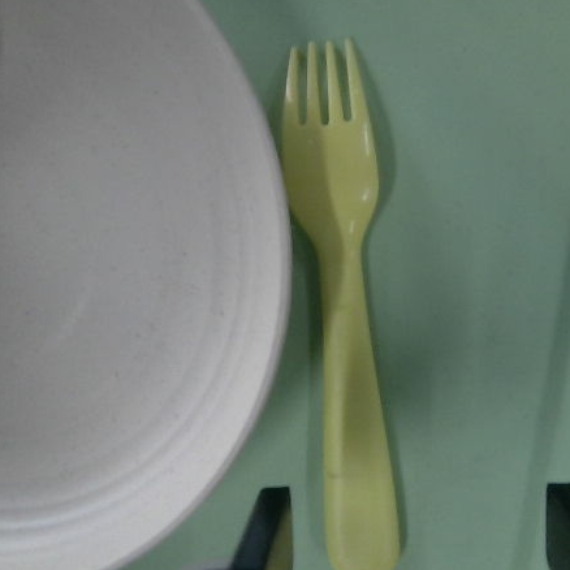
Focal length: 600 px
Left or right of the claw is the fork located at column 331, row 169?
left

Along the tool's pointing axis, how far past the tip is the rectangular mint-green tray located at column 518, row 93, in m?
0.018 metres

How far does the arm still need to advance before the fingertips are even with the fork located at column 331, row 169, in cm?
2.0 centimetres

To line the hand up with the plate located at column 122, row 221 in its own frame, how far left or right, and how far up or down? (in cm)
left 8.4 centimetres / up 7.7 centimetres

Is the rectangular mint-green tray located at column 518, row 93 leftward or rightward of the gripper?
right

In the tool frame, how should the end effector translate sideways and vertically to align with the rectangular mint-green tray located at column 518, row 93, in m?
right 0.028 metres / up 0.113 metres

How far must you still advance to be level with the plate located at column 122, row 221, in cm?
2.1 centimetres

